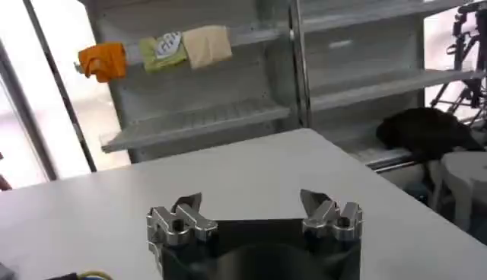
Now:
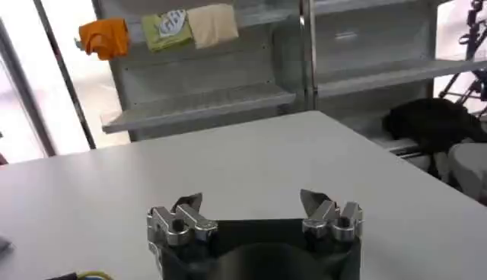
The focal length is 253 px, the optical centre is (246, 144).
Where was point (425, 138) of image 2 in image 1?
[418, 147]
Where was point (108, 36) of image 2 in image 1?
[106, 60]
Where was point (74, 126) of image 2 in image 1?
[73, 146]
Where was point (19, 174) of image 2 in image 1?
[22, 200]
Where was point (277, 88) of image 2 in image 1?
[272, 103]
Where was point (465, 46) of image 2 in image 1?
[452, 56]
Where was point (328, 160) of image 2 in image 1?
[317, 180]
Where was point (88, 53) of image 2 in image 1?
[87, 76]
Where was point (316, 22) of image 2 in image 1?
[306, 39]
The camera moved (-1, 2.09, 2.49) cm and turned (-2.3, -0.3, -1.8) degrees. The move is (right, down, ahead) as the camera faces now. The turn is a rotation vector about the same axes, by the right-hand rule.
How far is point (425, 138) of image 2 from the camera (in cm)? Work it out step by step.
Match in image 1: (418, 147)
Lens distortion: small
With the camera's turn undone = (418, 147) rotated by (2.3, 0.3, 1.8) degrees = (420, 142)
Disparity in x = 420 - 425 = -5 px, too small to triangulate
Depth ≈ 121.0 cm
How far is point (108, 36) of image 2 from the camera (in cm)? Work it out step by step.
Match in image 1: (106, 60)
Lens distortion: small
With the camera's turn undone = (106, 60) rotated by (2.3, 0.3, 1.8) degrees = (109, 44)
Disparity in y = 44 - 36 = 8 px, too small to triangulate
Depth ≈ 101.4 cm
